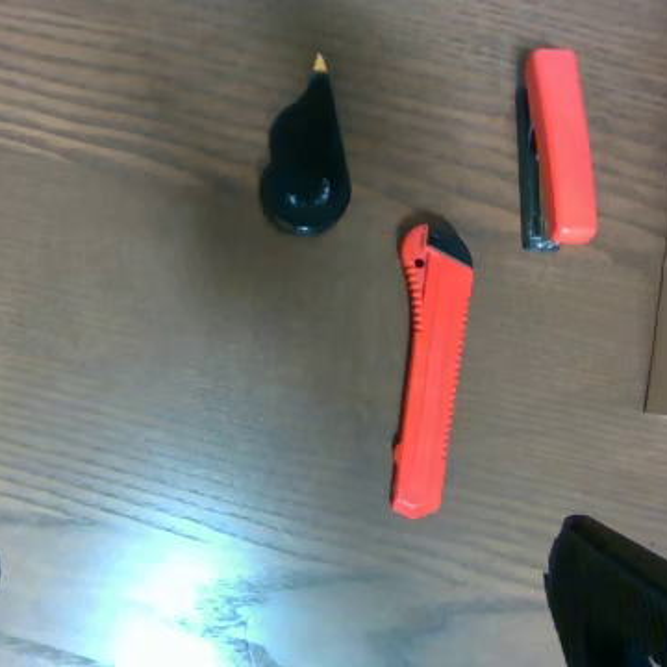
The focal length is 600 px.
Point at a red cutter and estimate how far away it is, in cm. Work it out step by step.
Position in the image: (434, 252)
Edges: (429, 514), (438, 220)
Size in pixels = √((438 − 429)² + (514 − 220)²) = 294 px
Physical size ≈ 15.0 cm
Distance = focal length × physical size ÷ size in pixels = 600 × 15.0 ÷ 294 = 30.6 cm
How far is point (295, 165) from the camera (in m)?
0.304
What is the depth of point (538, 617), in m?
0.309
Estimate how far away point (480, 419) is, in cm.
31.7
